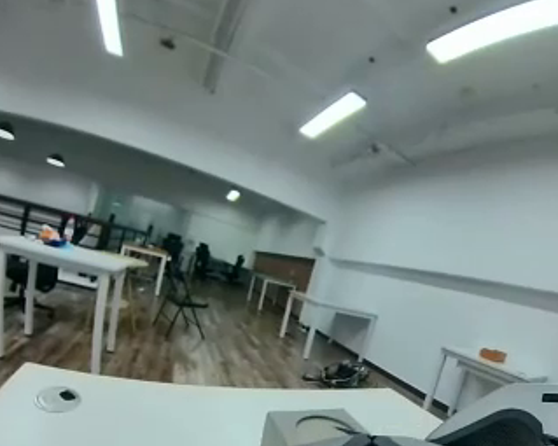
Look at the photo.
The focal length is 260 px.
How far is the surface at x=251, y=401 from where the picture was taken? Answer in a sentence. The camera is separated from the surface at x=251, y=401 by 398 millimeters.
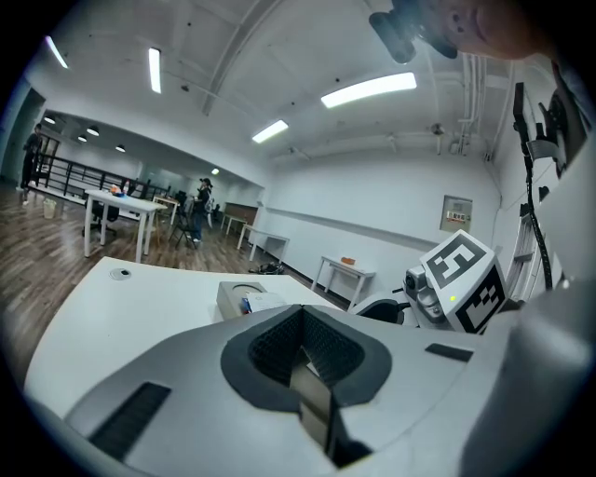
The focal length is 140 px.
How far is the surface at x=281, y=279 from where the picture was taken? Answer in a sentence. The camera is separated from the surface at x=281, y=279 by 662 millimeters.
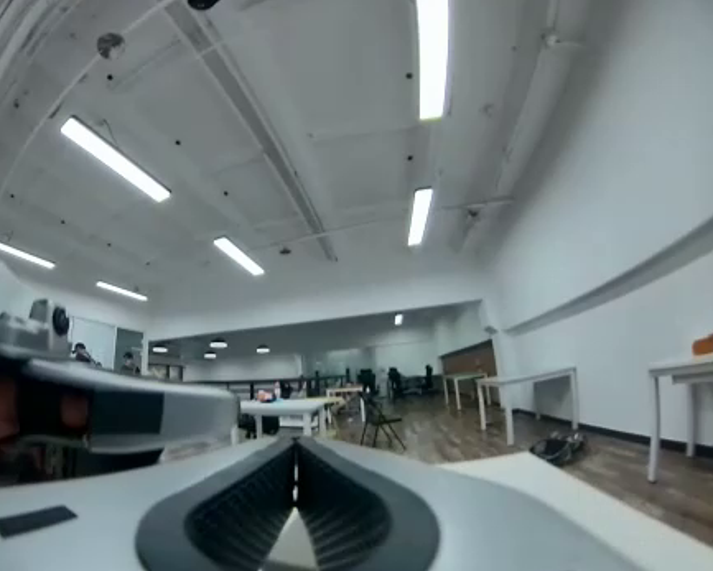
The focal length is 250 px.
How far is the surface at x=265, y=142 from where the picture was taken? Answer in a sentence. The camera is separated from the surface at x=265, y=142 by 2322 millimeters.
